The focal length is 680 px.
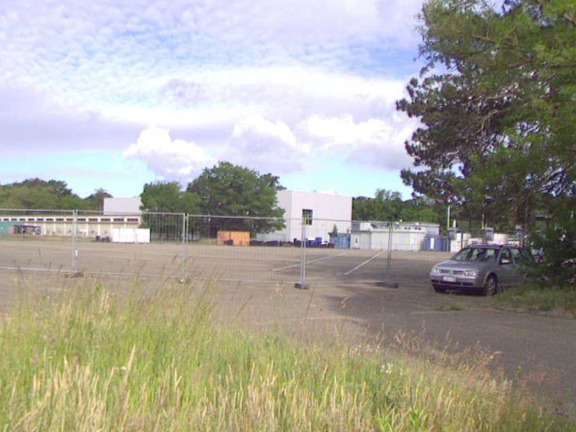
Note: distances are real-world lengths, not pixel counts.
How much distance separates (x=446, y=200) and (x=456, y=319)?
1152 cm

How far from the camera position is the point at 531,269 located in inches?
704

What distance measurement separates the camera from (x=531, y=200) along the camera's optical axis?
94.0ft

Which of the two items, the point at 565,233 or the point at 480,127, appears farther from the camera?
the point at 480,127

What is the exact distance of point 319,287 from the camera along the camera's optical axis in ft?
62.9

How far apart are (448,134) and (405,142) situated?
3613 millimetres

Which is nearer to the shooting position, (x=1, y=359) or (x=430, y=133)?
(x=1, y=359)

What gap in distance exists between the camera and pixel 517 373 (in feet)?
26.2

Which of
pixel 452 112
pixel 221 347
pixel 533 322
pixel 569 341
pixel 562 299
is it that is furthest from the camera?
pixel 452 112

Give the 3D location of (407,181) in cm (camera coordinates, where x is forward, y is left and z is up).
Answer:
(2459, -418, 114)

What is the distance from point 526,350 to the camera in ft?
31.4

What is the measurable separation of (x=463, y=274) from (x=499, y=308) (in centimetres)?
330

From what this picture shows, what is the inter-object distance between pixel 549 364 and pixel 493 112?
17.0 meters

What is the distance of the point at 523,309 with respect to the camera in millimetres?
15823

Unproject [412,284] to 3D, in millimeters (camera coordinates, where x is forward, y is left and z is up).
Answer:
(22104, -3952, -2159)

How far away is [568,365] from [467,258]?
11569 millimetres

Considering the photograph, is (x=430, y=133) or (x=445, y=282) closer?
(x=445, y=282)

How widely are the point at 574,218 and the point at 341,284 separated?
6.81 metres

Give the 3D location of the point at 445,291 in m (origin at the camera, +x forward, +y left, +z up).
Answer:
(20.02, -4.51, -2.12)

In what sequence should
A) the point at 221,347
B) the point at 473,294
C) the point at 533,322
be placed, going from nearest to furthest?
1. the point at 221,347
2. the point at 533,322
3. the point at 473,294

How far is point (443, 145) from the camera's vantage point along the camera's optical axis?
2418 cm

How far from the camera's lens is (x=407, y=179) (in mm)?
24618

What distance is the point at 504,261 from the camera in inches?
790
